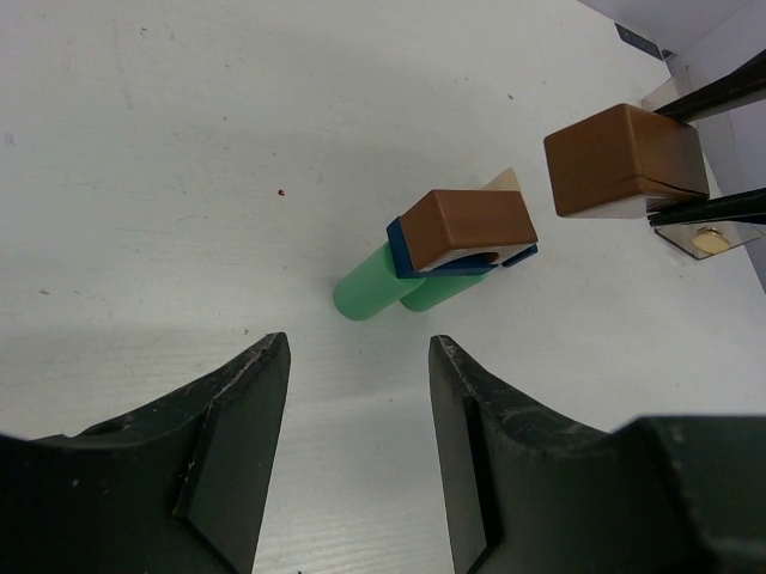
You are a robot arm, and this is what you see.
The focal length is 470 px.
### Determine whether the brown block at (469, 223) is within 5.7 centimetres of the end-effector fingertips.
No

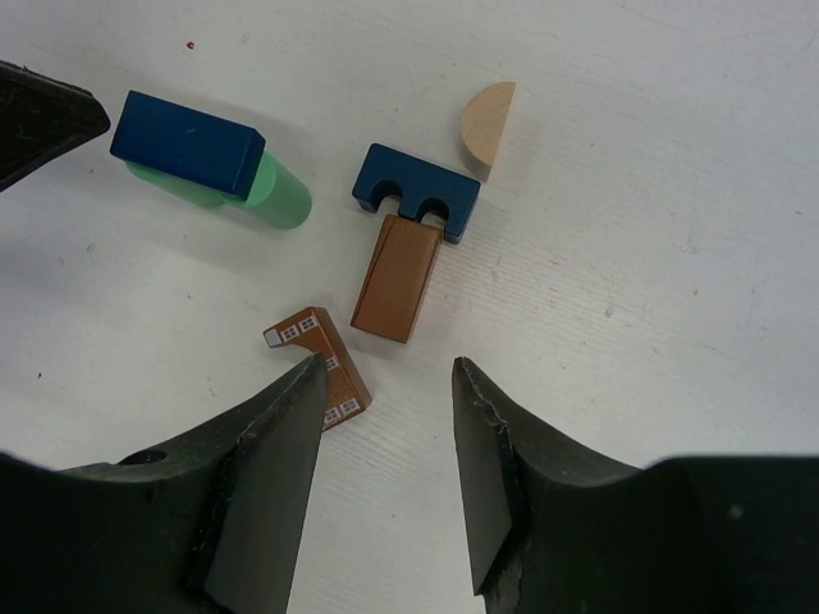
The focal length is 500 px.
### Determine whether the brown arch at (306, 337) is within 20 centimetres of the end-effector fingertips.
Yes

